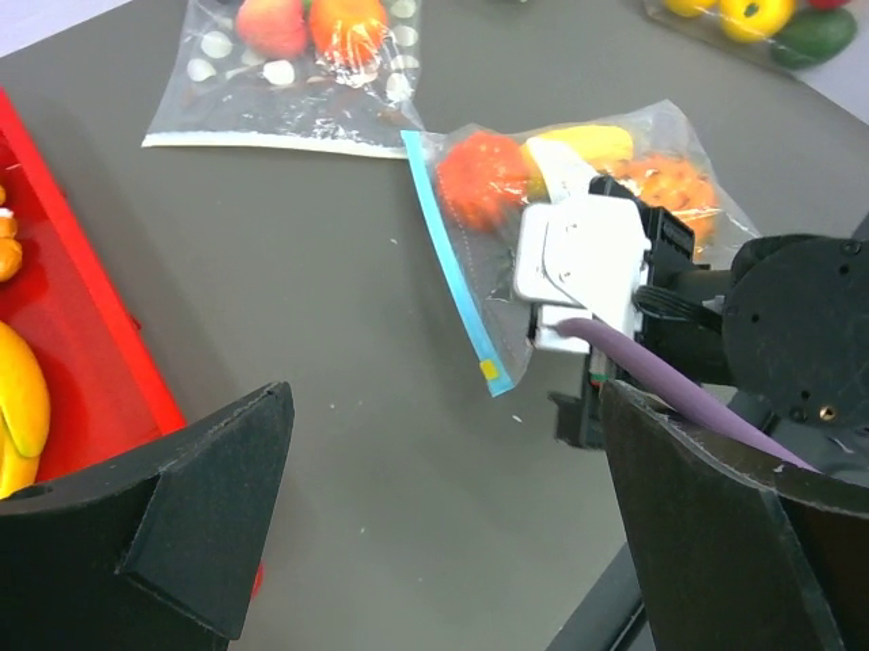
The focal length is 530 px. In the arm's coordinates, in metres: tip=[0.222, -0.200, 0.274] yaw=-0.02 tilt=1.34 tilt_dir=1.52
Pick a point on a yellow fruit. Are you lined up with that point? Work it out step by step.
Yellow fruit: at (591, 140)
Spot straight below the gripper: (411, 514)
Error right in the image ≈ 0.143 m
Error up in the image ≈ 0.298 m
Image right, in the arm's axes = (cos(yaw), sin(yaw)) = (cos(-0.02), sin(-0.02)) = (1.000, -0.020)
Image up, in the arm's axes = (-sin(yaw), cos(yaw)) = (0.020, 1.000)
Move = error right * image right + error up * image up = 0.143 * (1.000, -0.020) + 0.298 * (0.020, 1.000) = (0.149, 0.295) m
Target = tip + move = (0.222, -0.200) + (0.149, 0.295) = (0.371, 0.095) m
Distance to move = sqrt(0.149^2 + 0.295^2) = 0.330 m
Lined up (within 0.02 m)? 0.330 >= 0.02, so no
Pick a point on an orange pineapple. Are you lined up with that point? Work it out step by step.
Orange pineapple: at (672, 183)
Spot straight below the gripper: (411, 514)
Error right in the image ≈ 0.187 m
Error up in the image ≈ 0.227 m
Image right, in the arm's axes = (cos(yaw), sin(yaw)) = (cos(-0.02), sin(-0.02)) = (1.000, -0.020)
Image up, in the arm's axes = (-sin(yaw), cos(yaw)) = (0.020, 1.000)
Move = error right * image right + error up * image up = 0.187 * (1.000, -0.020) + 0.227 * (0.020, 1.000) = (0.192, 0.223) m
Target = tip + move = (0.222, -0.200) + (0.192, 0.223) = (0.414, 0.023) m
Distance to move = sqrt(0.192^2 + 0.223^2) = 0.294 m
Lined up (within 0.02 m)? 0.294 >= 0.02, so no
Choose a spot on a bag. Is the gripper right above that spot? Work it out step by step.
Bag: at (570, 178)
Spot straight below the gripper: (411, 514)
Error right in the image ≈ 0.108 m
Error up in the image ≈ 0.228 m
Image right, in the arm's axes = (cos(yaw), sin(yaw)) = (cos(-0.02), sin(-0.02)) = (1.000, -0.020)
Image up, in the arm's axes = (-sin(yaw), cos(yaw)) = (0.020, 1.000)
Move = error right * image right + error up * image up = 0.108 * (1.000, -0.020) + 0.228 * (0.020, 1.000) = (0.113, 0.226) m
Target = tip + move = (0.222, -0.200) + (0.113, 0.226) = (0.335, 0.026) m
Distance to move = sqrt(0.113^2 + 0.226^2) = 0.253 m
Lined up (within 0.02 m)? 0.253 >= 0.02, so no
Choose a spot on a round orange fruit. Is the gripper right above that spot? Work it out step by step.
Round orange fruit: at (482, 175)
Spot straight below the gripper: (411, 514)
Error right in the image ≈ 0.048 m
Error up in the image ≈ 0.254 m
Image right, in the arm's axes = (cos(yaw), sin(yaw)) = (cos(-0.02), sin(-0.02)) = (1.000, -0.020)
Image up, in the arm's axes = (-sin(yaw), cos(yaw)) = (0.020, 1.000)
Move = error right * image right + error up * image up = 0.048 * (1.000, -0.020) + 0.254 * (0.020, 1.000) = (0.053, 0.253) m
Target = tip + move = (0.222, -0.200) + (0.053, 0.253) = (0.275, 0.053) m
Distance to move = sqrt(0.053^2 + 0.253^2) = 0.258 m
Lined up (within 0.02 m)? 0.258 >= 0.02, so no
